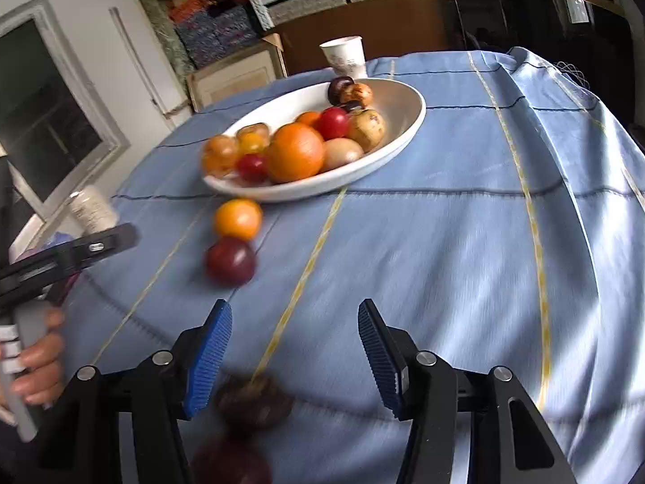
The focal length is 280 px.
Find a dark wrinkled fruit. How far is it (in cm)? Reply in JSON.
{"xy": [255, 405], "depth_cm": 11.3}
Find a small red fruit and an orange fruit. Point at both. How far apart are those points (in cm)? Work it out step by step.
Small red fruit: pixel (333, 125), depth ≈ 21.7 cm
Orange fruit: pixel (295, 153), depth ≈ 18.8 cm
Difference across the image ≈ 4.7 cm
Depth difference = 21.7 - 18.8 = 2.9 cm
Straight-line distance = sqrt(difference across the image^2 + depth difference^2) = sqrt(4.7^2 + 2.9^2) = 5.5 cm
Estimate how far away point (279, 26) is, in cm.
108.1
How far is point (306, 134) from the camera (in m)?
0.191
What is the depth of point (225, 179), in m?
0.273
